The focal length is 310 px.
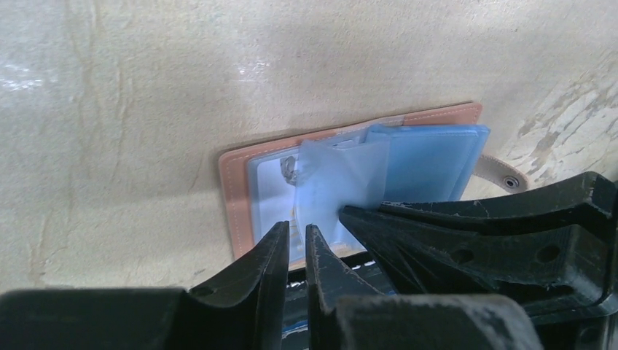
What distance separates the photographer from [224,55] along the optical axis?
118 millimetres

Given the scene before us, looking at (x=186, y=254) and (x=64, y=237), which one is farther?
(x=186, y=254)

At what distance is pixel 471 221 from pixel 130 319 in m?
0.147

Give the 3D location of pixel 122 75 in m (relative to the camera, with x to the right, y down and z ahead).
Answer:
(-0.067, -0.036, 0.108)

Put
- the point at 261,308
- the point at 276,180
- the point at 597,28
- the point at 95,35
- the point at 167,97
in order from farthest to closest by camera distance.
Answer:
the point at 597,28
the point at 276,180
the point at 167,97
the point at 95,35
the point at 261,308

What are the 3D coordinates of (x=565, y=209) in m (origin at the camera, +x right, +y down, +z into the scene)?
(0.096, 0.012, 0.117)

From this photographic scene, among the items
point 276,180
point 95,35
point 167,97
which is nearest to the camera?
point 95,35

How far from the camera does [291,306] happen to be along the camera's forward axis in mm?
251

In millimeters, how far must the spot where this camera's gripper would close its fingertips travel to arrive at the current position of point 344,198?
44

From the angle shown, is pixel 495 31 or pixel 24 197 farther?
pixel 495 31

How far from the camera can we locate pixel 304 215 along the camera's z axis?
184 millimetres

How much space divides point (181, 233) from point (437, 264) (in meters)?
0.128

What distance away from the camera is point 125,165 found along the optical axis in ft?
0.423

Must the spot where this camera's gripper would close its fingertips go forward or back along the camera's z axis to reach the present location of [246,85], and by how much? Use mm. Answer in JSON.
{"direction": "back", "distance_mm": 19}

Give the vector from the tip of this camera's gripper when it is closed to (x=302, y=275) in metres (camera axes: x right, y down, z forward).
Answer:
(0.000, 0.050, 0.087)

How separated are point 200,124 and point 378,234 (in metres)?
0.107

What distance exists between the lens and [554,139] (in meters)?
0.265

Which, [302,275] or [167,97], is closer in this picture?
[167,97]

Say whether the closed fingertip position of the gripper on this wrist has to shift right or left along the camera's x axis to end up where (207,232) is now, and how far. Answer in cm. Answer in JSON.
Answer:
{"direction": "left", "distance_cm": 5.0}

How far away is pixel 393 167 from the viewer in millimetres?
176

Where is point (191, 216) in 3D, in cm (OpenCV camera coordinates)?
(-6.2, 1.9, 15.9)

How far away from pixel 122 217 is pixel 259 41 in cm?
10.0

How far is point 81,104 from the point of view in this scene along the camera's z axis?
0.109 metres

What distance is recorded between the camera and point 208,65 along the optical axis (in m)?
0.118

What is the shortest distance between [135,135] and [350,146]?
9.7 cm

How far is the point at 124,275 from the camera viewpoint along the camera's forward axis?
165mm

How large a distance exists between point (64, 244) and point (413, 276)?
16.6 cm
